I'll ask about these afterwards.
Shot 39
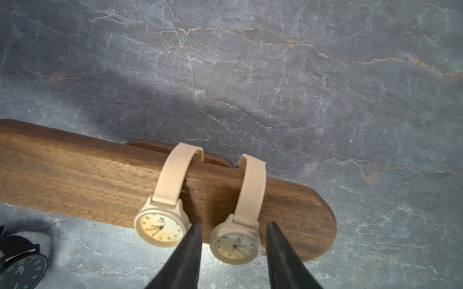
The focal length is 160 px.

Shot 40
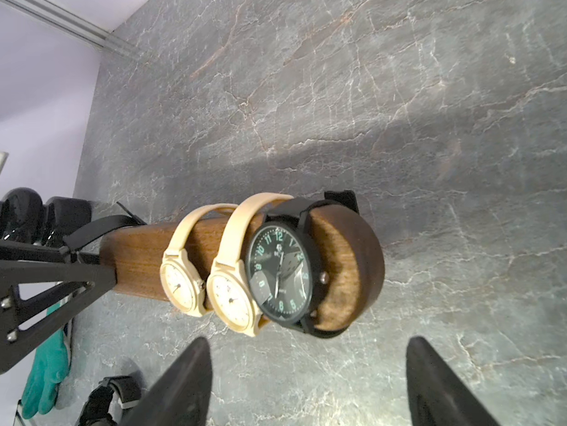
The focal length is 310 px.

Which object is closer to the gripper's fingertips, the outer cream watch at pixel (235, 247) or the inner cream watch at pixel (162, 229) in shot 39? outer cream watch
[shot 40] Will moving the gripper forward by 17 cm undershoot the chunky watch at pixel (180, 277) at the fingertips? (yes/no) No
